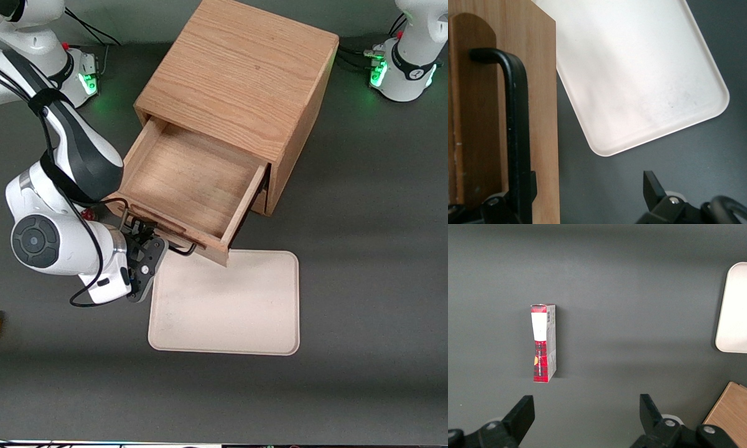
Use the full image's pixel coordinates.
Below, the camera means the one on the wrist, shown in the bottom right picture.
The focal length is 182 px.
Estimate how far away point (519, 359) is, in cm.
55.5
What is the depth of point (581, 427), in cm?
60.3
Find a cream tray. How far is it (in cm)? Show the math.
Pixel: (733, 313)
Opposite edges: (730, 267), (730, 352)
Span in the image = 352 - 267 = 85 px
Physical span ≈ 24.9 cm
Distance from the camera = focal length * physical span / span in the image = 182 * 24.9 / 85 = 53.3 cm
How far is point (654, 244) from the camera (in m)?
0.49
